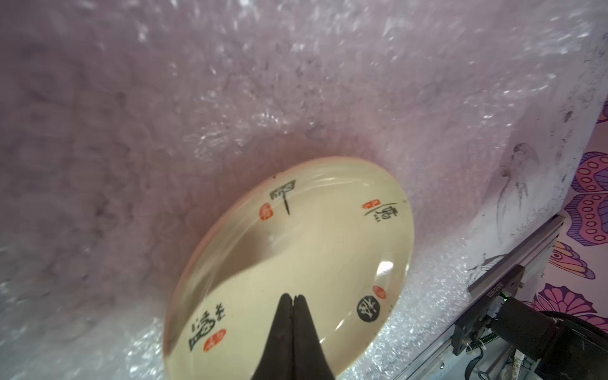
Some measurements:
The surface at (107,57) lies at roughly three inches from the camera.
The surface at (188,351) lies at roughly four inches from the camera.
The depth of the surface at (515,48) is seven inches.
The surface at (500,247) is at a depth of twelve inches.
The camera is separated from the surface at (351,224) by five inches.
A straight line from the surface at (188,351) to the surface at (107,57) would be five inches long.
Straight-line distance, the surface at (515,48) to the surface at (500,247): ten inches.
